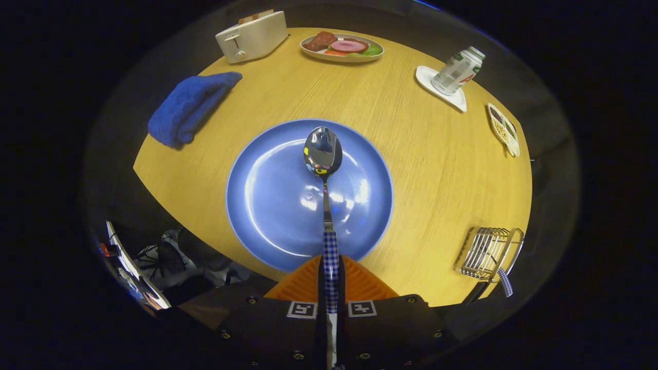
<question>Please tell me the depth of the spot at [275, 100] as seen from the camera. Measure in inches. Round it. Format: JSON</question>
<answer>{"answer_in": 9}</answer>
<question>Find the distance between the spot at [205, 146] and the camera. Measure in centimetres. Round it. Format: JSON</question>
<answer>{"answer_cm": 23}</answer>
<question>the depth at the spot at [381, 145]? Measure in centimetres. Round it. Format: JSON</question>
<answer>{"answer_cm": 22}</answer>
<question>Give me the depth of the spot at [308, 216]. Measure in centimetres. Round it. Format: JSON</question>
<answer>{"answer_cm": 20}</answer>
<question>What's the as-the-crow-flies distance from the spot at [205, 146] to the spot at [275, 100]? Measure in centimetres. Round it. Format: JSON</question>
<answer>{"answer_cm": 16}</answer>
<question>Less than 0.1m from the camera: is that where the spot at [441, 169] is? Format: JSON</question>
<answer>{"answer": false}</answer>
